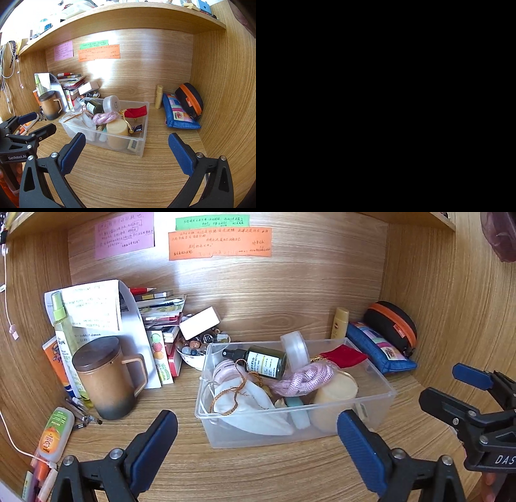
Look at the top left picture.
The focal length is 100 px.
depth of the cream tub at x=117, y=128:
237 millimetres
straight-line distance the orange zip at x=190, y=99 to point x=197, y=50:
210 millimetres
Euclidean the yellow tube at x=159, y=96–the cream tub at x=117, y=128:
241 millimetres
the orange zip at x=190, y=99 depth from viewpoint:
271 millimetres
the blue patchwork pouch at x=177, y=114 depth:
287 millimetres
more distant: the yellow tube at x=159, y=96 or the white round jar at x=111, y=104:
the yellow tube
